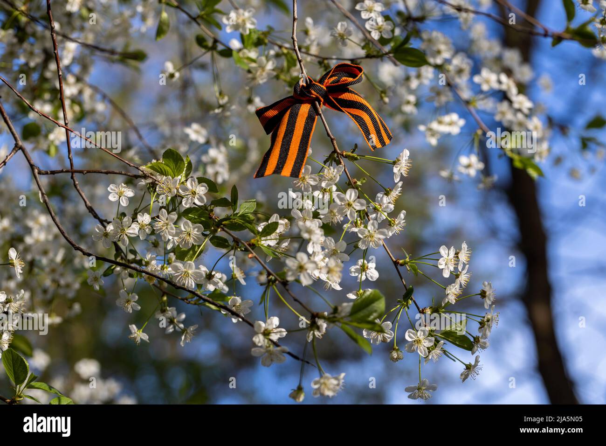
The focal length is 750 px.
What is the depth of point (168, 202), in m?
0.612
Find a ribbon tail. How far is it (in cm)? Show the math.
Position in the image: (290, 142)
Opposite edges: (274, 174), (308, 102)
Apparent span = sqrt((308 - 274)**2 + (174 - 102)**2) = 80 px
Real span ~ 6.3 cm
Distance = focal length * real span / apparent span = 750 * 6.3 / 80 = 59.1 cm
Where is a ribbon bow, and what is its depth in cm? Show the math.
Position in the image: (304, 117)
Opposite edges: (254, 175), (359, 94)
Apparent span = sqrt((359 - 254)**2 + (175 - 94)**2) = 133 px
Real span ~ 11.0 cm
Distance = focal length * real span / apparent span = 750 * 11.0 / 133 = 62.0 cm
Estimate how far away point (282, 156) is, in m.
0.597
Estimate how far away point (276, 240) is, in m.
0.601
